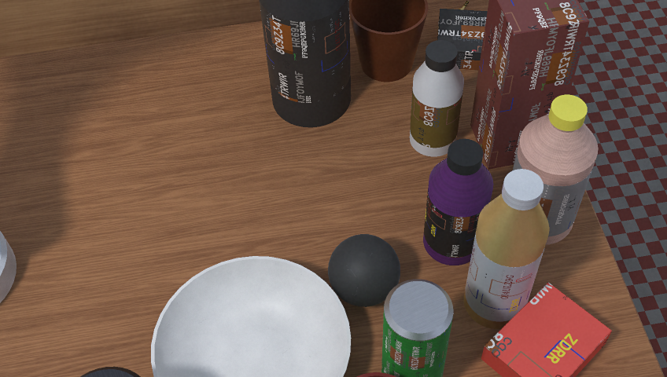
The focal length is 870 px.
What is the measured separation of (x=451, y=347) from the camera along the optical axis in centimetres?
78.6

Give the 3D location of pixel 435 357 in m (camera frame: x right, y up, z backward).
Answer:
(0.080, -0.133, -0.682)

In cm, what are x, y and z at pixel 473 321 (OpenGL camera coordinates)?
(12.9, -12.3, -80.1)

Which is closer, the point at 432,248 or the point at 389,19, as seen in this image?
the point at 432,248

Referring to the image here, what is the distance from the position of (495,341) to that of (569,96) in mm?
221

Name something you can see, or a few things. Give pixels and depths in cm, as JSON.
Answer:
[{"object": "box", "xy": [547, 338], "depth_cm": 75.7}, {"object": "can", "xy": [416, 329], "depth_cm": 65.0}]

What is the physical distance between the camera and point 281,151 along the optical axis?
926mm

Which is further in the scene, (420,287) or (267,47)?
(267,47)

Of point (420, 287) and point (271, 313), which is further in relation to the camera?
point (271, 313)

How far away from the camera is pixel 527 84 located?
80.5cm

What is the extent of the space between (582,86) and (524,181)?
1.199 metres

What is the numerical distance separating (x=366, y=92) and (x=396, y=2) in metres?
0.105

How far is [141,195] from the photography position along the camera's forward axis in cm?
89.7

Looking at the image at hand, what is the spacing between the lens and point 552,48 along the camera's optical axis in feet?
2.532

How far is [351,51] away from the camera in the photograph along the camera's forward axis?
1010mm

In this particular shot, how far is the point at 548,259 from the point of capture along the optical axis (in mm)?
837

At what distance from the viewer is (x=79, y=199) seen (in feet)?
2.940

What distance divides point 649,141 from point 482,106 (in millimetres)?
942
